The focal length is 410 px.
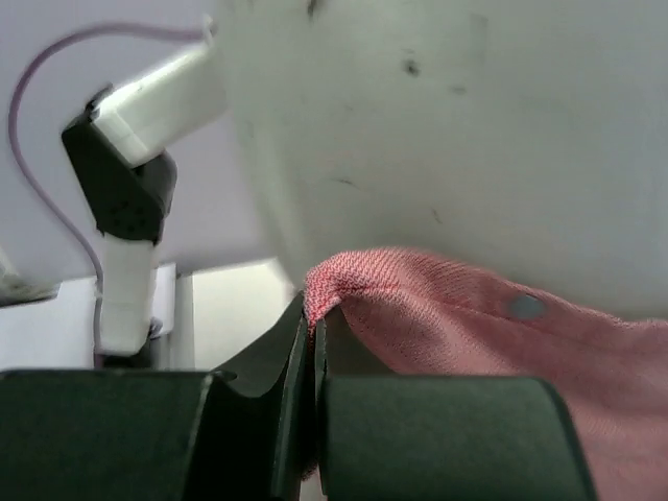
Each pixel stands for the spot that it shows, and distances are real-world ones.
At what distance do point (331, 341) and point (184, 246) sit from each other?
2.647 ft

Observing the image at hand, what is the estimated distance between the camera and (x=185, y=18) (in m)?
0.59

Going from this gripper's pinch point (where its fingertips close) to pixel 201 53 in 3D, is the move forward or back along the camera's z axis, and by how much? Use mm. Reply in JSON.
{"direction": "forward", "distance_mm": 195}

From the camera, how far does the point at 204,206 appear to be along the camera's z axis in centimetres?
79.6

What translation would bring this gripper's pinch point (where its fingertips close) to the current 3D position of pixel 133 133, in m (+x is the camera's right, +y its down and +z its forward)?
(-0.169, -0.124, 0.204)

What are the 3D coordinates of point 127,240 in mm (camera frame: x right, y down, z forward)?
(-210, -16, 413)

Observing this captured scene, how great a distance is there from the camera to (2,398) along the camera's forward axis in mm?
32

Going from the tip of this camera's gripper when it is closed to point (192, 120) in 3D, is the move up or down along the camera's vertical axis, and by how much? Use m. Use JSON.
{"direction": "up", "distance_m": 0.138}

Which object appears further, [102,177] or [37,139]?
[37,139]

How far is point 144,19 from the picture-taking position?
1.875 ft

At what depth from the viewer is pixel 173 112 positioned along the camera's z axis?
0.36 meters

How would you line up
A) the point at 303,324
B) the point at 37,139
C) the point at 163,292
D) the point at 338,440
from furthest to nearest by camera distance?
1. the point at 163,292
2. the point at 37,139
3. the point at 303,324
4. the point at 338,440

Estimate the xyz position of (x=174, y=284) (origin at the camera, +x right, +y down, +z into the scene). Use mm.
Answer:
(-330, 57, 844)

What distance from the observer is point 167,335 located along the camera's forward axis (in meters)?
0.74

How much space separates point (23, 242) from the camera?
73.5cm

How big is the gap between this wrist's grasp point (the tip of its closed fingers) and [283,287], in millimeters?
703

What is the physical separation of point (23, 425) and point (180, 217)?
82.1cm

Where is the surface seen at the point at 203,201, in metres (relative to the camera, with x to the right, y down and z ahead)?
(-0.254, -0.106, 0.790)

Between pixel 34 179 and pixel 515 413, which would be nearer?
pixel 515 413

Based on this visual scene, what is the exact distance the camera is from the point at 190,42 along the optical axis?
23.57 inches

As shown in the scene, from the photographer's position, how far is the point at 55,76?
58.5 centimetres

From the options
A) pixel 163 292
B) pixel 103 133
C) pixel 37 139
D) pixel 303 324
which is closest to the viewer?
pixel 303 324

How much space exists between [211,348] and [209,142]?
364mm

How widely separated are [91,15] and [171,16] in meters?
0.10

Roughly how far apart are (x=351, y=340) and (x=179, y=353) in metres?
0.69

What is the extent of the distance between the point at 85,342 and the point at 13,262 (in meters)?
0.22

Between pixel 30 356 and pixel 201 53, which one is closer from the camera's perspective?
pixel 201 53
